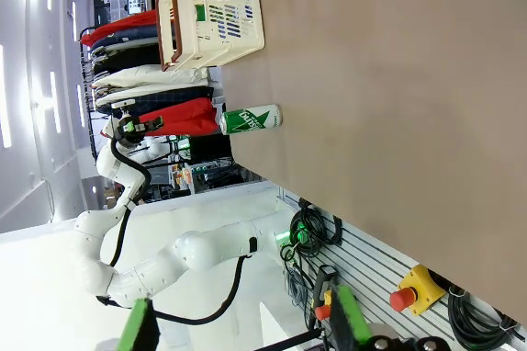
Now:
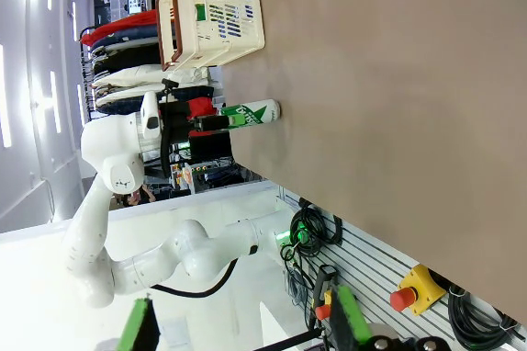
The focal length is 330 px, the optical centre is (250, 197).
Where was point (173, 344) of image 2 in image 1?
[172, 344]
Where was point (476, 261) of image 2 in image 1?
[475, 261]
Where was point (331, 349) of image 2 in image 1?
[331, 349]
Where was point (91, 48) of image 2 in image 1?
[91, 48]
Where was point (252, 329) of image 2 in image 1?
[252, 329]
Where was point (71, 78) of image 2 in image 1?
[71, 78]
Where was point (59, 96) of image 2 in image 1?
[59, 96]
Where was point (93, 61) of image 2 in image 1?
[93, 61]
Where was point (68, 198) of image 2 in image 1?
[68, 199]
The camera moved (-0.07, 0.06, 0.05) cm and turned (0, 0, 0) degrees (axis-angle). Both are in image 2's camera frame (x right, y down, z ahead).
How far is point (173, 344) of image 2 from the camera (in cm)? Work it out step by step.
Match in image 1: (172, 344)
Lens distortion: too large to triangulate
Depth ~ 209.7 cm
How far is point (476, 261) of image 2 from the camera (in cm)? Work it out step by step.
Match in image 1: (475, 261)
Lens distortion: too large to triangulate
Depth ~ 31.4 cm
